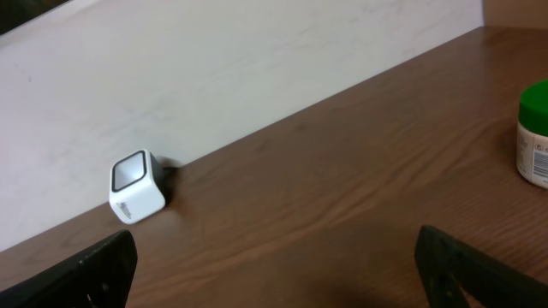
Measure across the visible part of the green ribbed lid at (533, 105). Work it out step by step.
Physical span ≈ 3.5 cm
Edge pixels: (533, 85), (533, 132)
Span in the image = 132 - 85 = 47 px
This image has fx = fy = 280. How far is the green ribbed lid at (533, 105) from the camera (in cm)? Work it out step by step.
Distance from the camera = focal length * physical span / span in the image = 280 * 3.5 / 47 = 20.9 cm
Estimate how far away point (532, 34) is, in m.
0.487
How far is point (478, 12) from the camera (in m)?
0.597
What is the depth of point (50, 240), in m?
0.600
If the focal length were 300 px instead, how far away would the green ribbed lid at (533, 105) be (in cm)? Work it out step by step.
Distance from the camera = focal length * physical span / span in the image = 300 * 3.5 / 47 = 22.3 cm
